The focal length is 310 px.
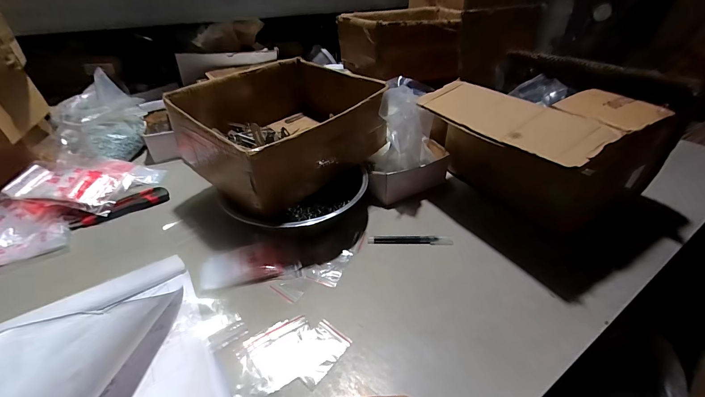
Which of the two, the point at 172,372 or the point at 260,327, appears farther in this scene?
the point at 260,327

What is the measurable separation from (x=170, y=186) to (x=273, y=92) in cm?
28.5

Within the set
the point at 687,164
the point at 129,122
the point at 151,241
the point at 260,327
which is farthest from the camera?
the point at 129,122

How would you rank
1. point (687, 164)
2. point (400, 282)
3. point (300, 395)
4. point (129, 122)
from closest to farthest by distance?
1. point (300, 395)
2. point (400, 282)
3. point (687, 164)
4. point (129, 122)

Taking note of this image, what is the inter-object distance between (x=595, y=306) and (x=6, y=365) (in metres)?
0.60

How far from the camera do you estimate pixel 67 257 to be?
1.576ft

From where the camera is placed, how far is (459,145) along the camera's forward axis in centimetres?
63.8

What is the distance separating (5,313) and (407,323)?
20.65 inches

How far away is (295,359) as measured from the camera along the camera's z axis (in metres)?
0.36

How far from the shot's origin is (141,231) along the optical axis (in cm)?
52.2

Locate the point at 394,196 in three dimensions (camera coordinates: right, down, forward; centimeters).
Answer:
(7.9, -0.4, 58.1)

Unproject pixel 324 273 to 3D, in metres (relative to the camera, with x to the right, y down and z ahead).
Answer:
(-0.042, 0.111, 0.458)

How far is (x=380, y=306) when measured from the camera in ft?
1.36

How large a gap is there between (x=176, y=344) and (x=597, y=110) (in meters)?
0.63

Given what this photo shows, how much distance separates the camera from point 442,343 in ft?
1.26

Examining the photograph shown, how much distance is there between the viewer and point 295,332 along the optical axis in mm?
384

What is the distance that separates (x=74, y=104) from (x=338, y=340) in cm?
76.9

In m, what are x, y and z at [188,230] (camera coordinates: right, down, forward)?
(-0.277, 0.054, 0.526)

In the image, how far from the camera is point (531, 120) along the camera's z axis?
1.440 feet

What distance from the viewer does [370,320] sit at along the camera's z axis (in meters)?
0.40

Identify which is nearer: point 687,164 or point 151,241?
point 151,241

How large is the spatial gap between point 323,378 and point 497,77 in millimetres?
585
